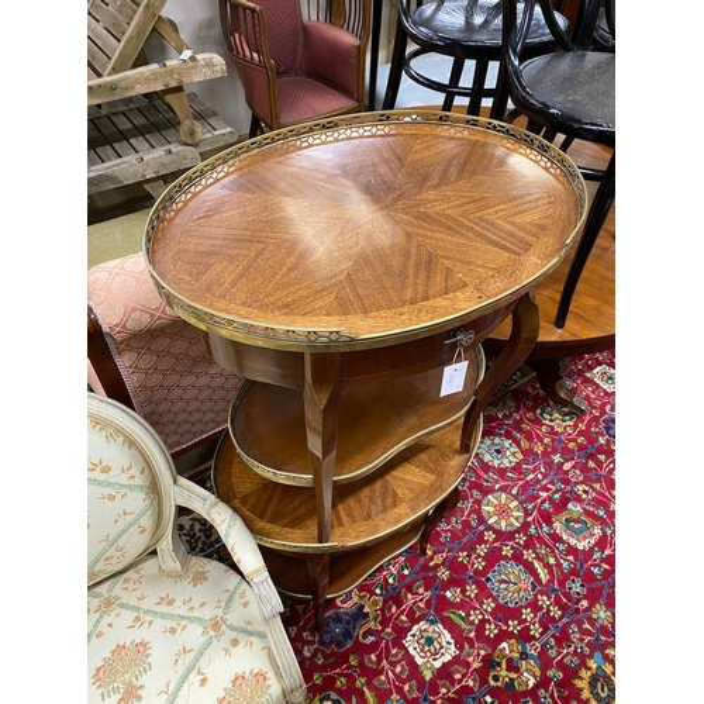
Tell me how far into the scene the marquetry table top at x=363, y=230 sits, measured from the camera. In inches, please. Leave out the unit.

42.2

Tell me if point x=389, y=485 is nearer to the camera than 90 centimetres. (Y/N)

N

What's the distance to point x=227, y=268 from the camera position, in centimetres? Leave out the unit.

101.2

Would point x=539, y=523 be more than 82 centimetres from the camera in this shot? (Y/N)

Y

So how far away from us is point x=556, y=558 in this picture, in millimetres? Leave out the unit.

1492

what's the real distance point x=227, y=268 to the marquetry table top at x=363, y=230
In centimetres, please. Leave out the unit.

20.2

